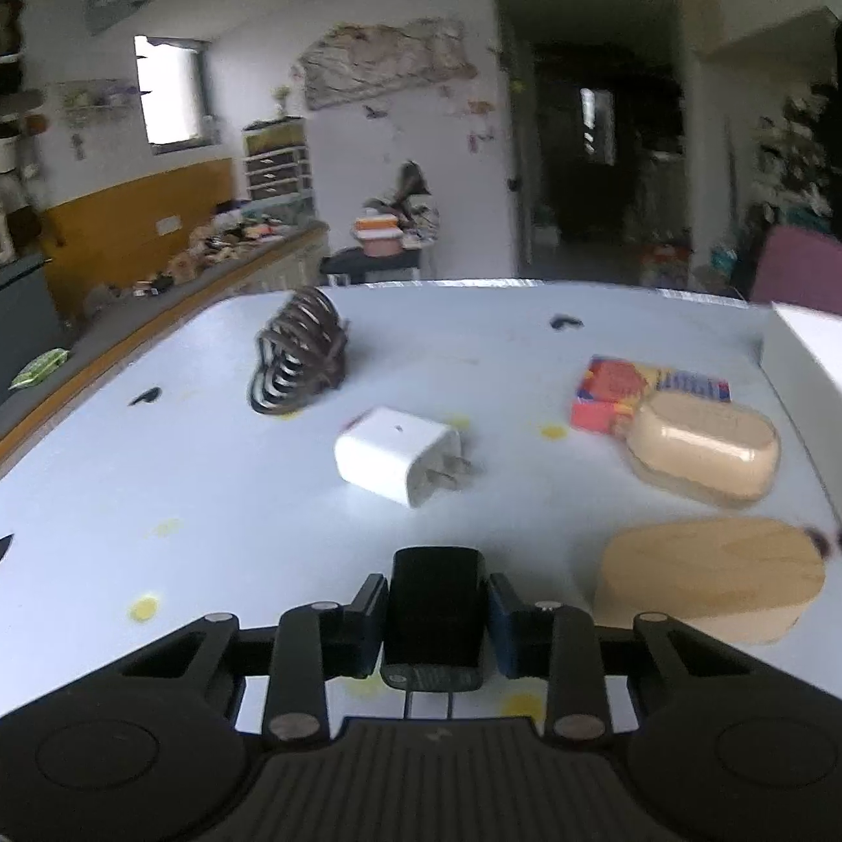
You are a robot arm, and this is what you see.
Assuming identical actual sizes, which would cover fewer pixels: the black charger or the white plug? Answer: the white plug
Would the black charger take up more of the picture if it were relocated to the white plug's position? Answer: no
